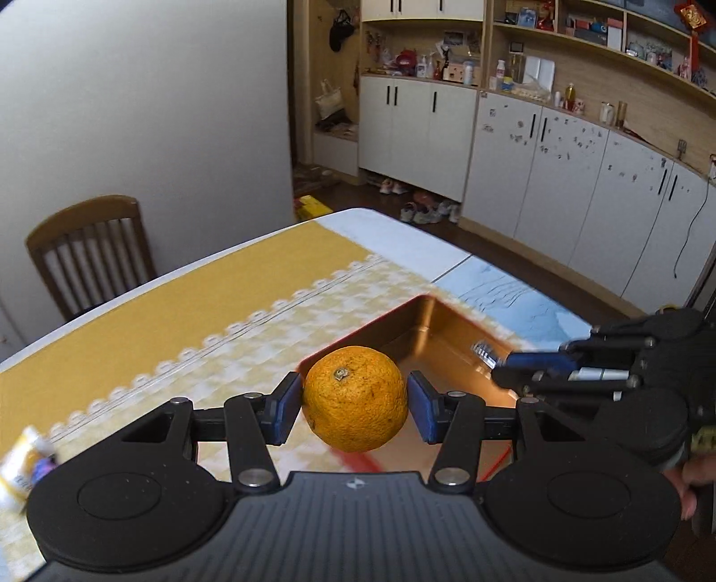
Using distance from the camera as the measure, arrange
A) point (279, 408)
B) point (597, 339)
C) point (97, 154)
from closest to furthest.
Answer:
1. point (279, 408)
2. point (597, 339)
3. point (97, 154)

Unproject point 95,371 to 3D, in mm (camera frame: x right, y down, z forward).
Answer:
(-338, 95, 334)

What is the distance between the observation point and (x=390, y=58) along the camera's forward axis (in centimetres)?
218.5

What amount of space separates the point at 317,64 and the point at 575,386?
10.677 feet

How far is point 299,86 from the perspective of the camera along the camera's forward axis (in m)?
2.621

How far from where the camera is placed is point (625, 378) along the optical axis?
0.124m

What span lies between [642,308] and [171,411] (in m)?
2.223

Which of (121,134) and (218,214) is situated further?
(218,214)

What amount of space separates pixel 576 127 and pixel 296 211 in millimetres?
1614

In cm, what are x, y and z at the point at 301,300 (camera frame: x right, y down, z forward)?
(-7.2, 0.3, 45.4)

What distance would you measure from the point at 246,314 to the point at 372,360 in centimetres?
32.0

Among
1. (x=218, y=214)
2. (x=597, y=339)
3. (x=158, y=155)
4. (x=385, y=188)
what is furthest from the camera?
(x=385, y=188)

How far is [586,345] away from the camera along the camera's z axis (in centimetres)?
17.0

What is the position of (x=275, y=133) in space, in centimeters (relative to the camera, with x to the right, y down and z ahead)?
(-31.6, -66.0, 120.2)

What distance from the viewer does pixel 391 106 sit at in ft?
7.054

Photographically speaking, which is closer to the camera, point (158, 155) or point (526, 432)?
point (526, 432)

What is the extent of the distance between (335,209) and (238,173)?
1.290 metres

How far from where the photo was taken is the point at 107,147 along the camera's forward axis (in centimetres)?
76.2

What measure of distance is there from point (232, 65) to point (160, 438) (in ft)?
4.139

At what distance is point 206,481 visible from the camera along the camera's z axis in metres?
0.055

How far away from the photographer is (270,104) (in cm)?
110.9

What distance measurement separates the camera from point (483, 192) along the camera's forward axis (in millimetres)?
1981

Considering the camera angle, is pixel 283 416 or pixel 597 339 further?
pixel 597 339
